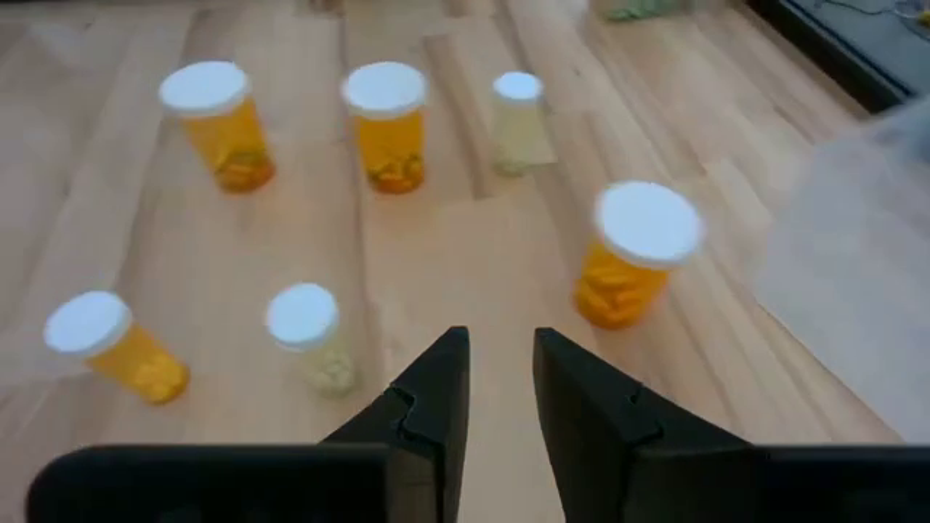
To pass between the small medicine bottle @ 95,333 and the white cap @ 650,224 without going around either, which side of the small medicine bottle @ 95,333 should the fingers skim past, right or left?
right

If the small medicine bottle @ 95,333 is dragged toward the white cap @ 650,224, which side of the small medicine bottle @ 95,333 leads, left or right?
right

